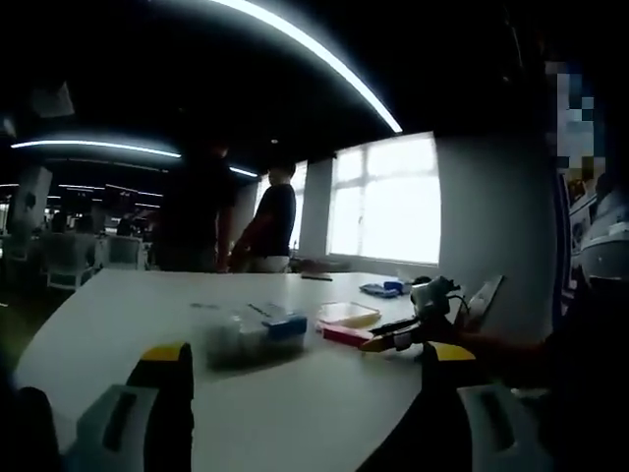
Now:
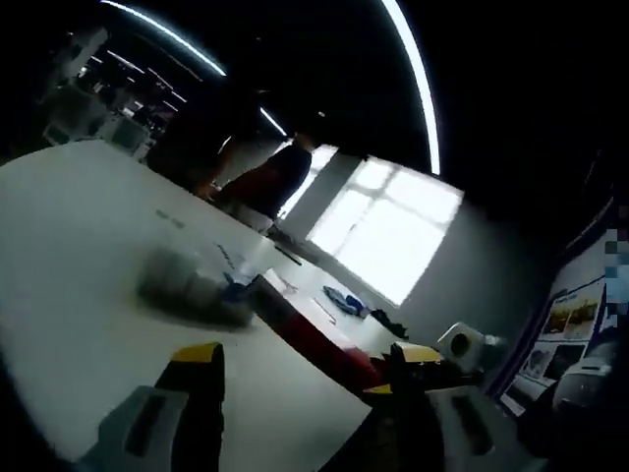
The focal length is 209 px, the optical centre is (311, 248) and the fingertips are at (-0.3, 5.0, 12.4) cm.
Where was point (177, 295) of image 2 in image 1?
[236, 355]
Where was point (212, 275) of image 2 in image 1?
[253, 328]
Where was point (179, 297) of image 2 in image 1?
[238, 356]
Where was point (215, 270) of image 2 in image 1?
[254, 323]
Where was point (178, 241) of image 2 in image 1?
[218, 317]
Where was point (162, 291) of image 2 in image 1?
[225, 358]
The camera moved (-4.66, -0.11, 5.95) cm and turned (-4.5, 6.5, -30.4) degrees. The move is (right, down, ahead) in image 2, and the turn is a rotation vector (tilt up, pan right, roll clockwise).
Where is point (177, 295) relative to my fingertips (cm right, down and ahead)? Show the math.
Same point in image 1: (236, 355)
Lens distortion: too large to triangulate
Depth ~ 20.2 cm
Right of the camera ~ -15.7 cm
Down from the camera ~ 5.5 cm
Offset = (right, down, depth) - fingertips = (-15.7, 5.5, 20.2) - (-0.3, 5.0, 12.4) = (-15.4, 0.5, 7.8) cm
Between the fingers? no
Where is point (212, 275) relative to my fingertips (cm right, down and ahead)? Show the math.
Same point in image 1: (253, 328)
Lens distortion: too large to triangulate
Depth ~ 22.9 cm
Right of the camera ~ -11.9 cm
Down from the camera ~ 3.3 cm
Offset = (right, down, depth) - fingertips = (-11.9, 3.3, 22.9) - (-0.3, 5.0, 12.4) = (-11.6, -1.7, 10.5) cm
Between the fingers? no
